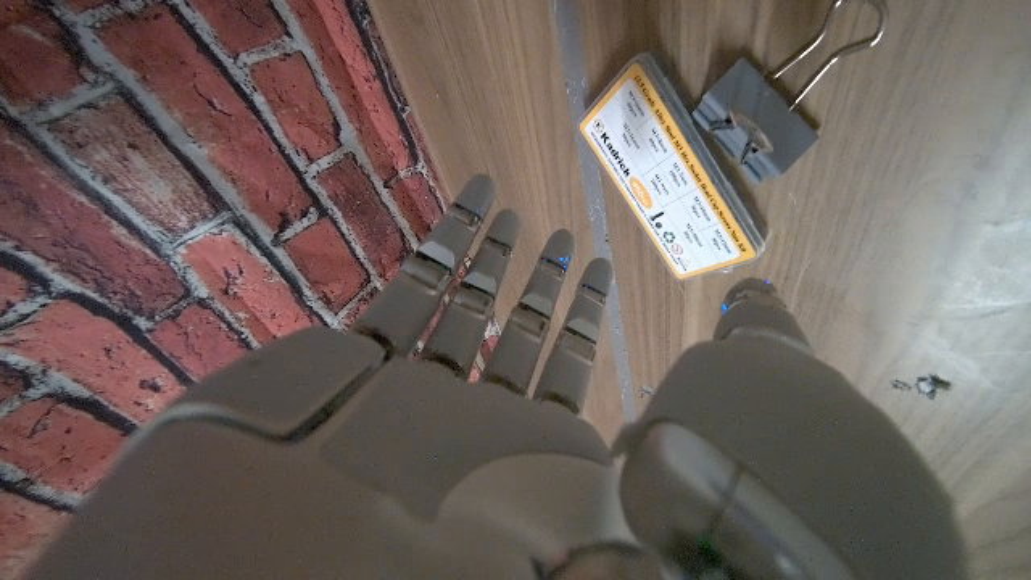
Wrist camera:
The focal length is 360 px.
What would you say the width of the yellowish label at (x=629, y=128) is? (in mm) 49
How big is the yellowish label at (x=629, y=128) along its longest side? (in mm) 123
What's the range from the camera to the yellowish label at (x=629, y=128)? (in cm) 21.9
